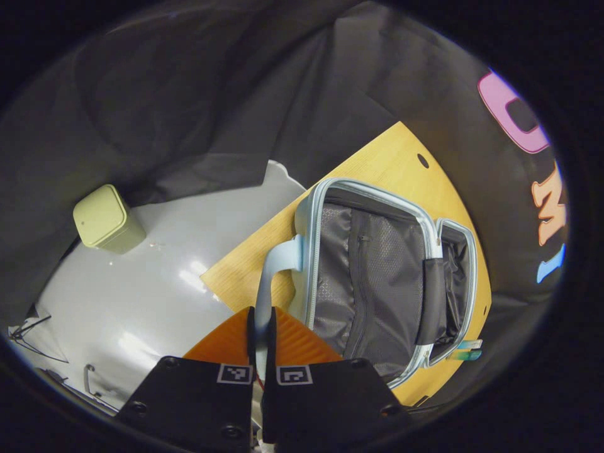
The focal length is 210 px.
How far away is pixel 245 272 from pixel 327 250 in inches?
3.61

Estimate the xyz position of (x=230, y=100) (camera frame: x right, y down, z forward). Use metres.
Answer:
(-0.213, -0.480, 0.518)

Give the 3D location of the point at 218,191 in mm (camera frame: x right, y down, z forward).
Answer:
(-429, -209, 962)

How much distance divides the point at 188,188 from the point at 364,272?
898 millimetres

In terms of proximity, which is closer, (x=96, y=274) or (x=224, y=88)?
(x=224, y=88)

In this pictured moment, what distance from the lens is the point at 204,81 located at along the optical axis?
350mm

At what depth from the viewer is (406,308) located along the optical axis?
0.230 meters

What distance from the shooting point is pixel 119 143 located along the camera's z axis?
32.6 cm

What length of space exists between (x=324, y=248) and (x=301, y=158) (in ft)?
3.084

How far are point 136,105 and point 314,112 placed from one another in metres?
0.676

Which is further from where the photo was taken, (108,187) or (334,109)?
(334,109)

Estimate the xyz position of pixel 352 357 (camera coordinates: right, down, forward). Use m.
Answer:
(0.065, 0.163, 0.177)

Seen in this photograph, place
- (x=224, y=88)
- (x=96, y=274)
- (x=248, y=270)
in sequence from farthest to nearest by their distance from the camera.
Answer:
1. (x=96, y=274)
2. (x=224, y=88)
3. (x=248, y=270)

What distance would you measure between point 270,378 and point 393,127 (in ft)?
2.234

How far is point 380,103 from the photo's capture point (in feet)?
1.808

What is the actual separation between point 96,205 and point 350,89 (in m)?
1.022

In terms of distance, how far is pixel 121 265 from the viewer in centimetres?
63.9

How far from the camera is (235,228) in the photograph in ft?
3.141

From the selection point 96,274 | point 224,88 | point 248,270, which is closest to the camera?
point 248,270

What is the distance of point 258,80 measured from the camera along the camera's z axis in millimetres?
487

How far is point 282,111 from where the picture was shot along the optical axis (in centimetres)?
69.9

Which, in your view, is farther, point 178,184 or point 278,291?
point 178,184

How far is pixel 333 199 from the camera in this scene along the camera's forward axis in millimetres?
226
